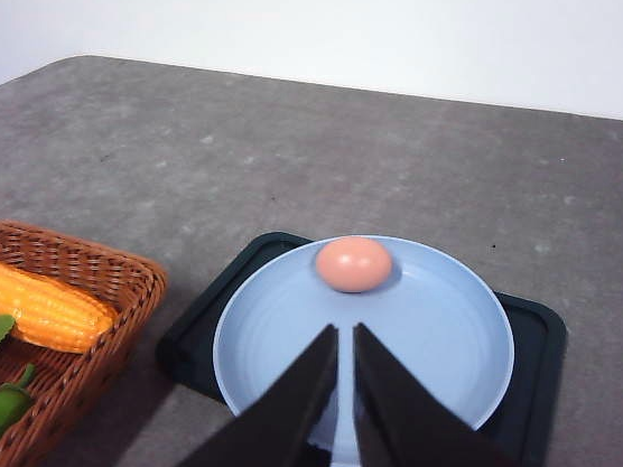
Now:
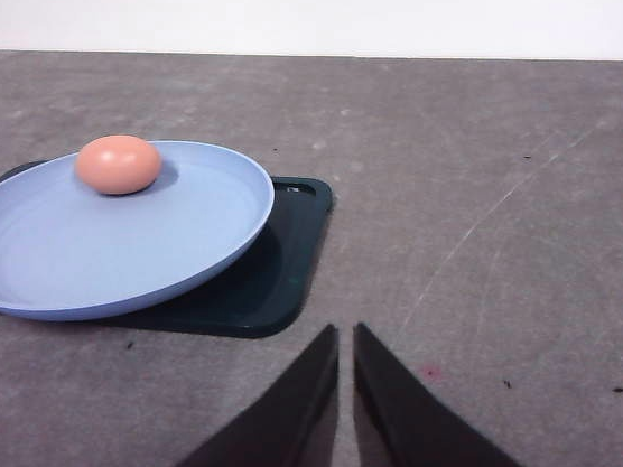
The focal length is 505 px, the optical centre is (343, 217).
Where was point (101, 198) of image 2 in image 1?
[335, 294]
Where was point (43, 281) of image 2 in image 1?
hidden
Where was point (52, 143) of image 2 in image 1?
[282, 204]
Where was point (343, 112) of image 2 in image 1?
[567, 200]
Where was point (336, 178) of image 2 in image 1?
[566, 303]
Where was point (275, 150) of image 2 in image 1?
[493, 247]
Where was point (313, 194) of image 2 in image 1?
[543, 328]
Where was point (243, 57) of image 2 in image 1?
[452, 104]
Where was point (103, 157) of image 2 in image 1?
[342, 259]
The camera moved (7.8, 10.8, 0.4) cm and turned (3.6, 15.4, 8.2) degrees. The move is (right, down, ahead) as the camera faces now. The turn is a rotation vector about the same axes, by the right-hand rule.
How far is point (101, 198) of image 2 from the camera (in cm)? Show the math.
Match in image 1: (335, 294)
Lens distortion: small
Without the rotation = (335, 294) rotated by (-3.6, -15.4, -8.2) degrees = (209, 341)
Shift in y = 341 - 198 = 143 px
Pixels from centre = 341 - 217 = 124 px
Depth = (focal length * move down - pixels from centre * move ahead) / shift = (505 * 10.8 - 124 * 0.4) / 143 = (5454 - 49.6) / 143 = 5404.4 / 143 = 37.8 cm
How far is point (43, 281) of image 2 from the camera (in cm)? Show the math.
Match in image 1: hidden, so can't triangulate
Depth: about 30.3 cm
